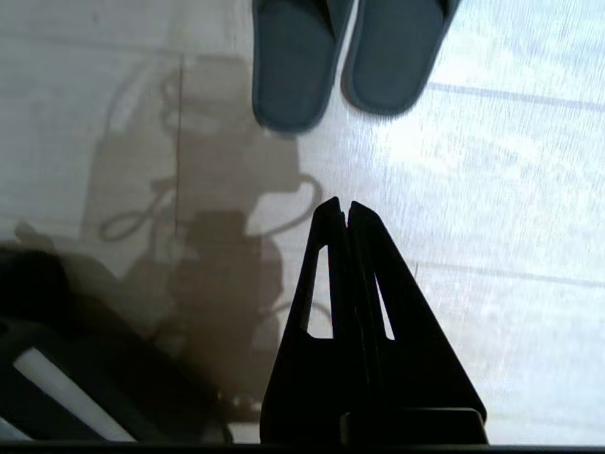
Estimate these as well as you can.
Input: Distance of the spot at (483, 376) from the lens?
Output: The depth is 50.4 centimeters.
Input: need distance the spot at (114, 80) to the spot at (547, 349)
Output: They're about 59.1 centimeters apart.
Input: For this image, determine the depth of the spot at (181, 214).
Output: Roughly 46.7 centimeters from the viewpoint.
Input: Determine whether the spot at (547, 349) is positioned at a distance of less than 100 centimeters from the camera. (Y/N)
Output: Y
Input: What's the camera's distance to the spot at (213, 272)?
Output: The depth is 48.4 centimeters.
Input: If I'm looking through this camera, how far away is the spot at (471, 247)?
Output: The spot at (471, 247) sits about 46.2 centimeters away.
